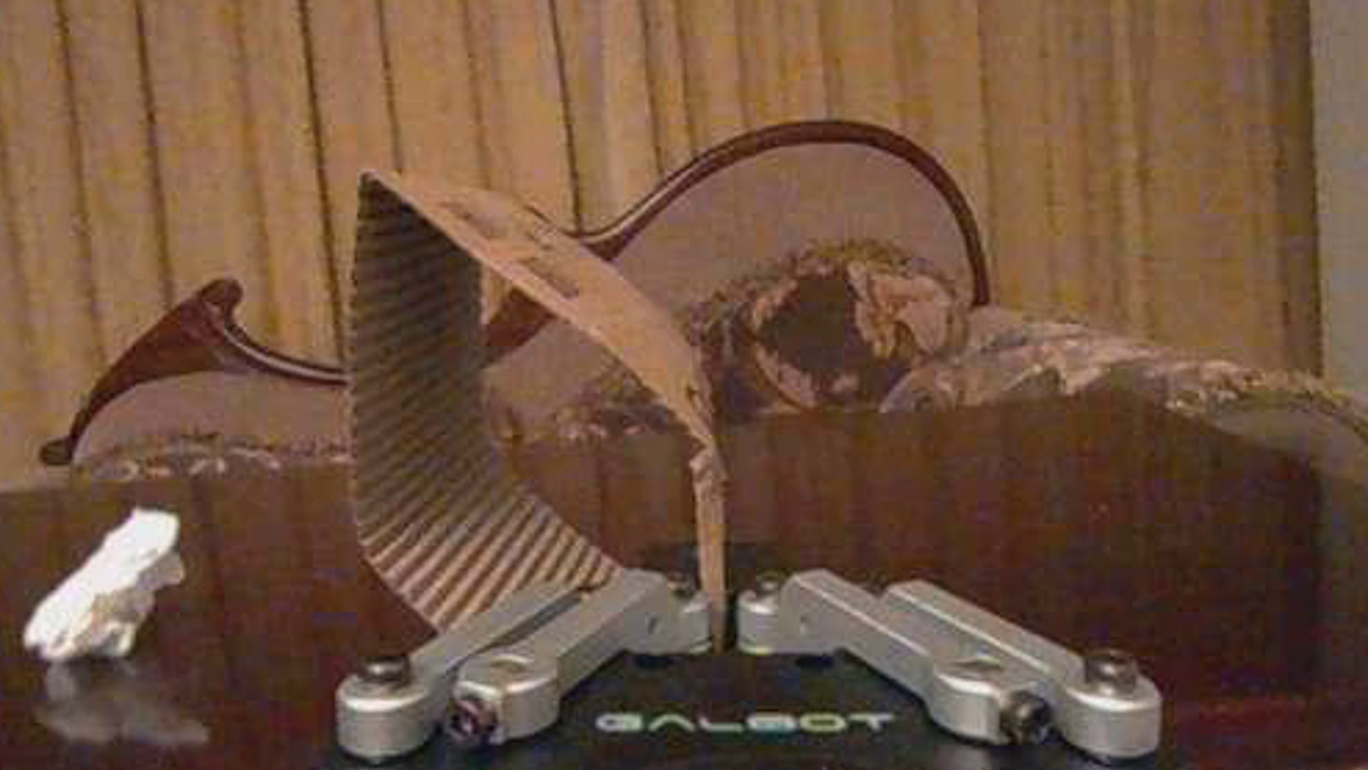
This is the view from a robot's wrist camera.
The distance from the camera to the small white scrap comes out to 44.2 centimeters.
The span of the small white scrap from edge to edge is 3.6 centimeters.
